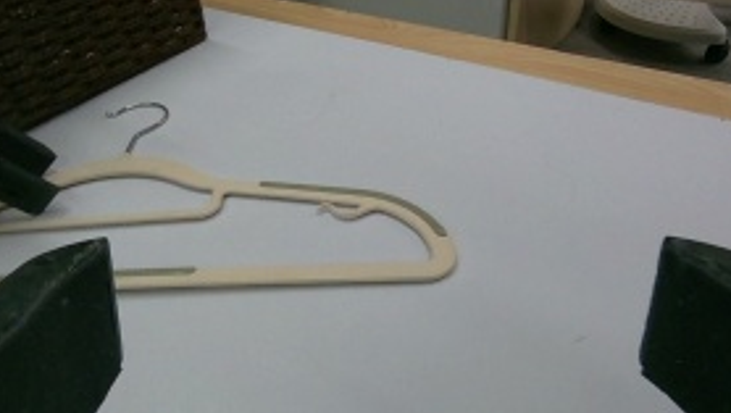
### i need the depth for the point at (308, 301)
Approximately 27.8 centimetres.

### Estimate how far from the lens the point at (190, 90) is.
Looks like 46.5 centimetres.

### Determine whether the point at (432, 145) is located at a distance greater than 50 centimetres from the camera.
no

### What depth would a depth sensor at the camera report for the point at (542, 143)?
It's 37.3 centimetres away.

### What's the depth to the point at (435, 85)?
Its depth is about 44.4 centimetres.

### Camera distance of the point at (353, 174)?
About 35.8 centimetres.

